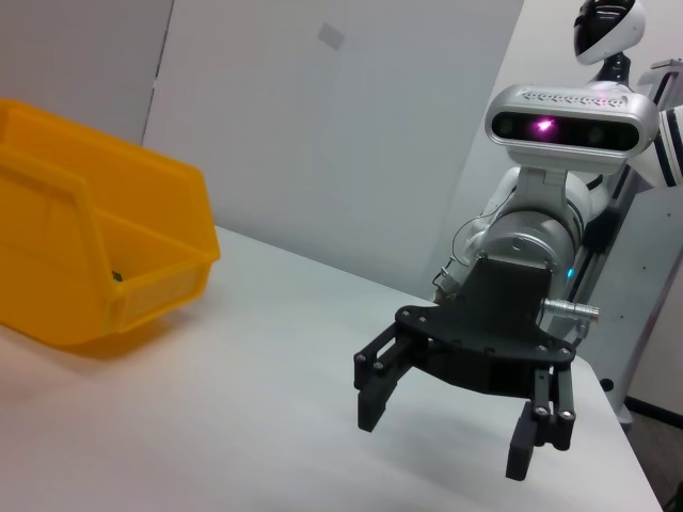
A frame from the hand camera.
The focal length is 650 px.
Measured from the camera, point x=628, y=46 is 186 cm away.
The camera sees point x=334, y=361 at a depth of 54 cm.
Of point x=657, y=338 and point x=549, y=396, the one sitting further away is point x=657, y=338.
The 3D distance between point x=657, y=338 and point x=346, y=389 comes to 223 cm.
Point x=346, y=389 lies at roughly 50 cm from the camera.
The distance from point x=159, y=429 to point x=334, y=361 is 19 cm.
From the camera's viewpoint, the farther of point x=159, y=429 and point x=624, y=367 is point x=624, y=367.
